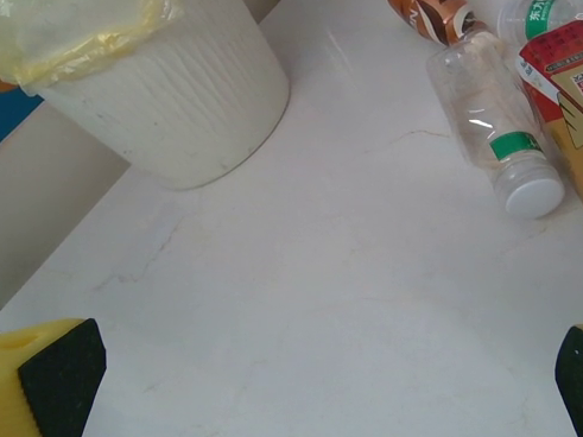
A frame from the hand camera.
**Which half of the photo, left or right, would you crop off to keep the green label at (508, 144)?
A. left
B. right**
A

**Which way should the camera pan to push the green label at (508, 144) out of the frame as quickly as possible: right or left?
A. left
B. right**
A

